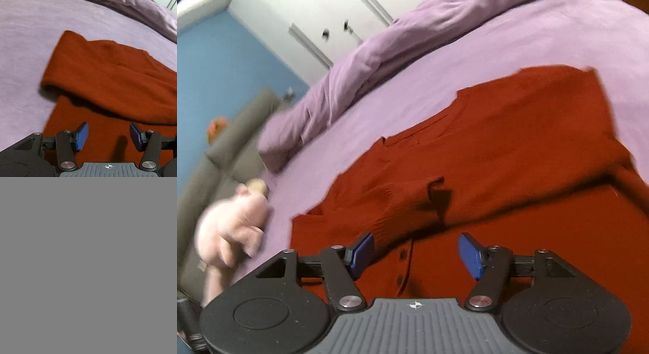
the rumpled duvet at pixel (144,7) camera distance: 625 mm
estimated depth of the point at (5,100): 165 mm
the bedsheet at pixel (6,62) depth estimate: 210 mm
